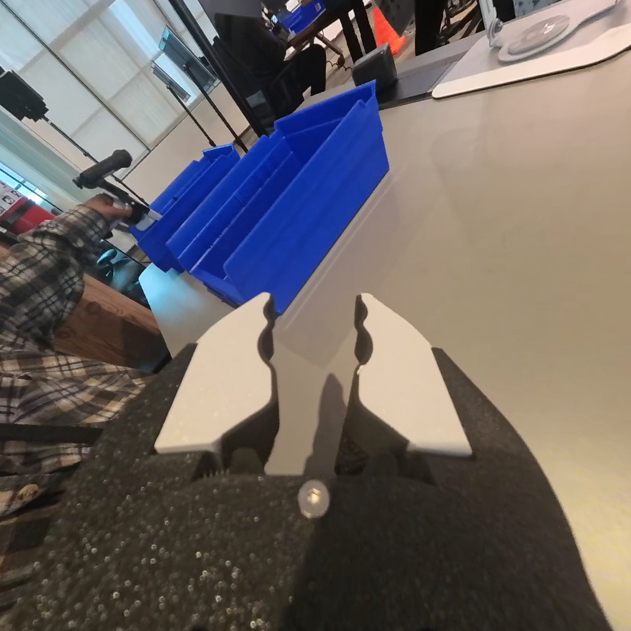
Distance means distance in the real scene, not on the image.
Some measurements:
The direct distance between point 113,574 and point 438,451 works out to 63 millimeters.
The depth of point 458,579 is 40 millimeters.
The 3D distance between point 602,432 and point 458,579 comes to 165 millimeters.
The distance from the camera to point 602,432 is 140 millimeters.
